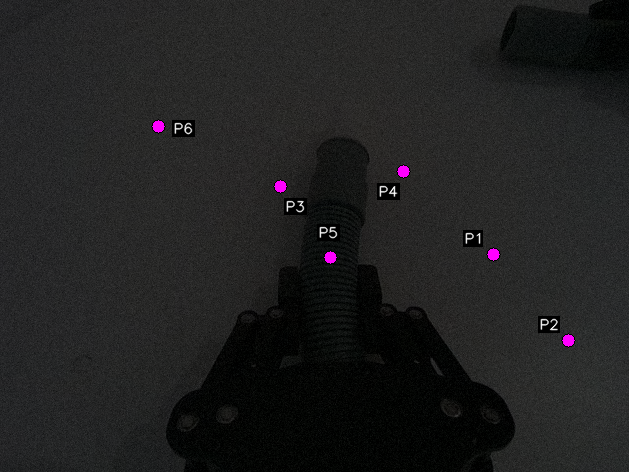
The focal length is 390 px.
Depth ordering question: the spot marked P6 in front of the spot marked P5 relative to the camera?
No
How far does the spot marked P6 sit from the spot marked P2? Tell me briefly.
Somewhere around 208 mm.
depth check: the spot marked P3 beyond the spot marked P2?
Yes
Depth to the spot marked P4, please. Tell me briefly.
It's 179 mm away.
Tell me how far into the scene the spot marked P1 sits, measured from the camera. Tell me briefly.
Depth: 157 mm.
